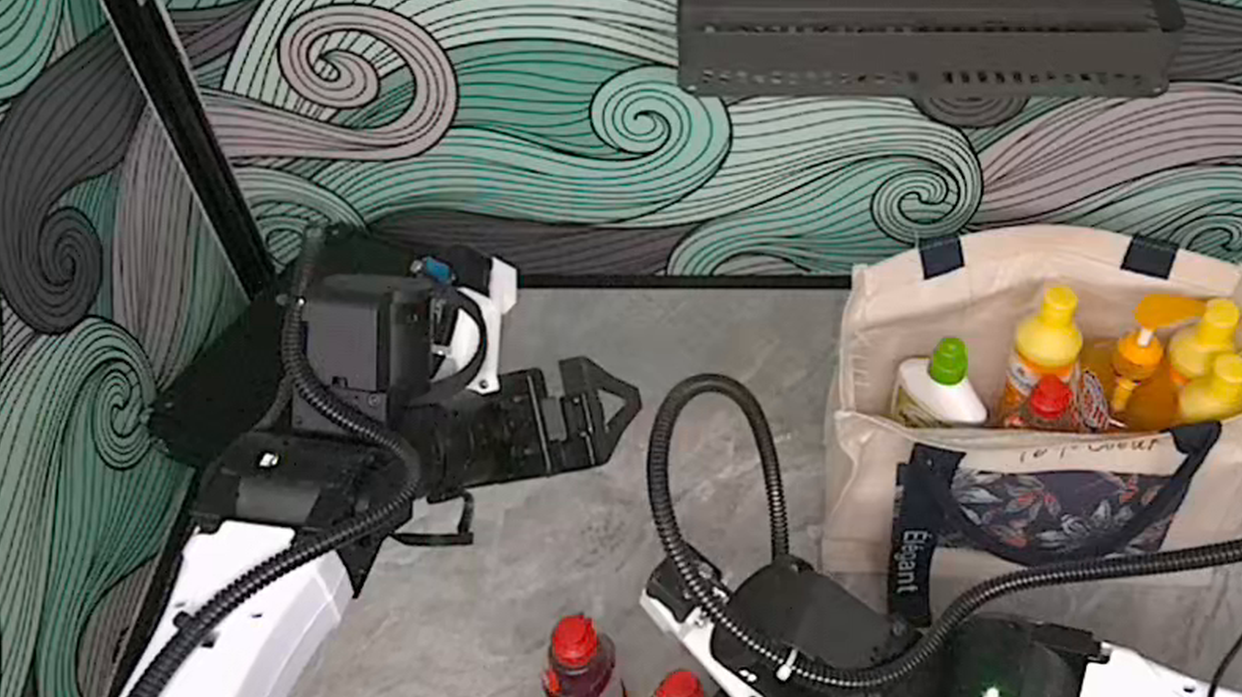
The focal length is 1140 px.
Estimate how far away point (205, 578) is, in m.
0.494
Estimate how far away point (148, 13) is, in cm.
100.7
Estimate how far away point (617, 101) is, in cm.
111.6
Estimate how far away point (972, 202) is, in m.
1.210
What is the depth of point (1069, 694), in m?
0.492
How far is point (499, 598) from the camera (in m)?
0.997
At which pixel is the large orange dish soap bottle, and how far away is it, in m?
(1143, 384), 0.926 m
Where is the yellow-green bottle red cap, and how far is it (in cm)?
(1050, 408), 89.1 cm
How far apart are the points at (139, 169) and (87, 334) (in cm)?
17.3
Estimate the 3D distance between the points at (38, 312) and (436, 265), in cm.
43.2
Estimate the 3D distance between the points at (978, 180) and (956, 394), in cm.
33.4
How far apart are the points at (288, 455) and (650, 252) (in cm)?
73.3
